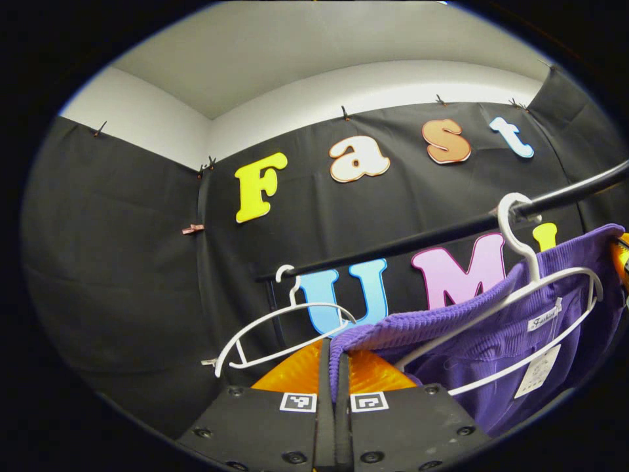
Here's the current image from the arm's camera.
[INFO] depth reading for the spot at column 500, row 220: 11.8 cm.
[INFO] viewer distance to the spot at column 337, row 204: 73.2 cm.
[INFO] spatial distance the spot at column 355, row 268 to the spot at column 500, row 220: 55.0 cm.
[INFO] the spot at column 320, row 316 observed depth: 65.6 cm.
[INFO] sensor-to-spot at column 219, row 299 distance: 82.2 cm.
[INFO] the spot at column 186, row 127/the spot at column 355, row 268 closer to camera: The spot at column 355, row 268.
